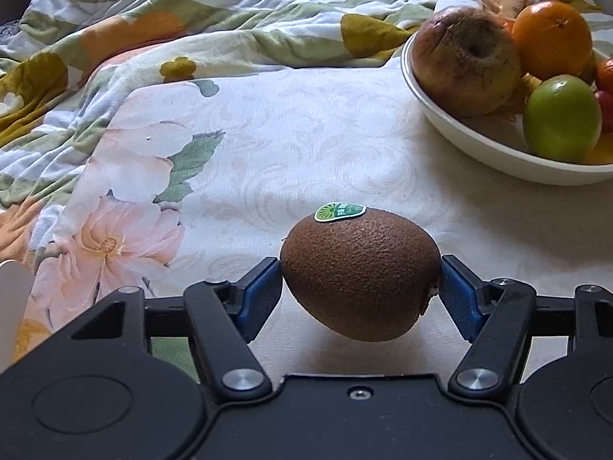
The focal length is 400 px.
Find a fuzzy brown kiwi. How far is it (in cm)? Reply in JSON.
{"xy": [360, 274], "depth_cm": 12.2}
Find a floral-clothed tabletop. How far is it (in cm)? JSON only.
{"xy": [307, 143], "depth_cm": 25.4}
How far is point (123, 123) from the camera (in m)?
0.27
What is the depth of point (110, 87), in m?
0.58
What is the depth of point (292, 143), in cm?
25.4
